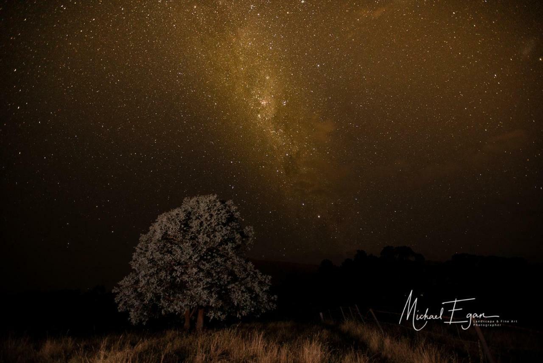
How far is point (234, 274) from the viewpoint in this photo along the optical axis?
15.6 metres

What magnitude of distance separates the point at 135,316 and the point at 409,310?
1266 centimetres

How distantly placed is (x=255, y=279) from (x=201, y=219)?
428 cm

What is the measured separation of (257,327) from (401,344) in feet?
26.5

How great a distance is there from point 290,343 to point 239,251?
24.8 feet

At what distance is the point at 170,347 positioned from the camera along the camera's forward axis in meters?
8.13

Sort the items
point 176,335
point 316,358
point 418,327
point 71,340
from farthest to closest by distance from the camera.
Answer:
point 418,327, point 176,335, point 71,340, point 316,358

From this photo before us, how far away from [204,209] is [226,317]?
51.8 feet

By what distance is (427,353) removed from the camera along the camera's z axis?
7754mm

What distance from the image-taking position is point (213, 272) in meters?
14.2

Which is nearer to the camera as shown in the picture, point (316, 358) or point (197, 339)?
point (316, 358)

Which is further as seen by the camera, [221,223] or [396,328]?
[221,223]

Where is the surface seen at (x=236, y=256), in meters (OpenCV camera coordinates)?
(-1.85, 3.95, 15.48)

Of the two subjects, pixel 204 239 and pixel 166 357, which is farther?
pixel 204 239

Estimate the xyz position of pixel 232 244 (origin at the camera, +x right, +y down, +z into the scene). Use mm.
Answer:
(-2054, 3333, 15523)

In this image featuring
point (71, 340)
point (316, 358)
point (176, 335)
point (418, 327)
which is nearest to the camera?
point (316, 358)

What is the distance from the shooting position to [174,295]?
14.6 meters

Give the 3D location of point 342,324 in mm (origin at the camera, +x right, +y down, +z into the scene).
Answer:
(4000, 8012, 16516)

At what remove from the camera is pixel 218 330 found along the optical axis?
14469 millimetres

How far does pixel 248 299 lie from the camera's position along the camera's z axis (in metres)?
14.9

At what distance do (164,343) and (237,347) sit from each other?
2821 mm

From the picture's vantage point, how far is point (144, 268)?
14406 mm

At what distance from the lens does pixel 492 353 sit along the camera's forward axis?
7309 mm
